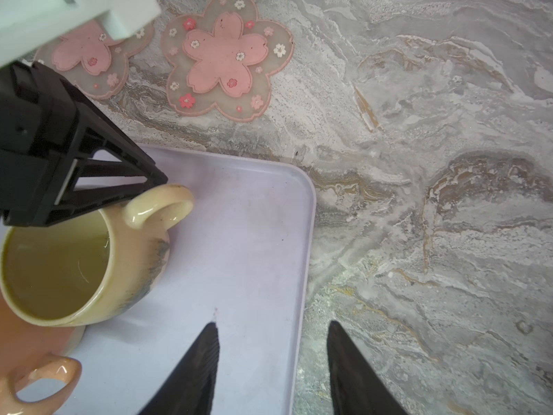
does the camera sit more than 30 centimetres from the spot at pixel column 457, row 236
no
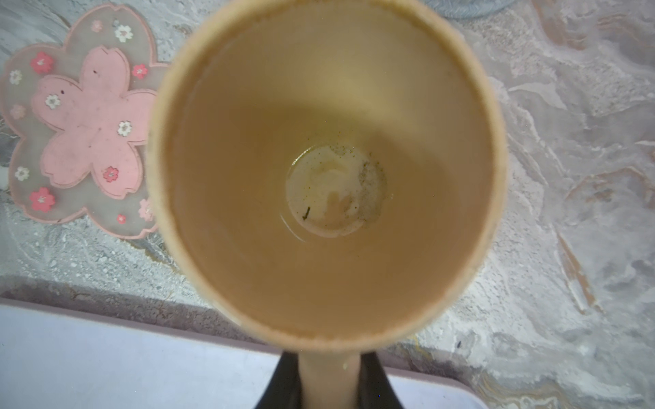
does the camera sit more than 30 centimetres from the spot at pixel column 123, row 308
no
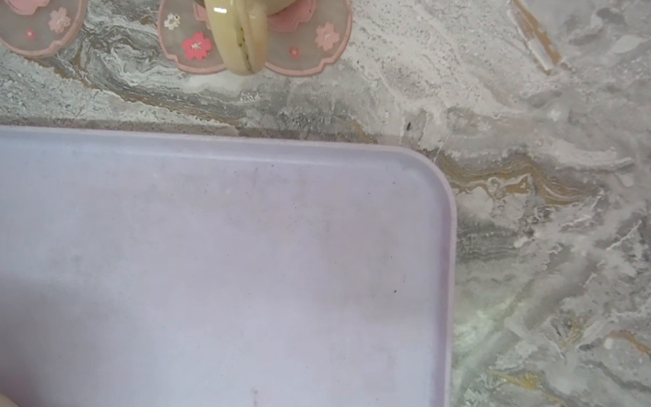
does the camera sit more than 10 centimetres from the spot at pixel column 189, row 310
yes
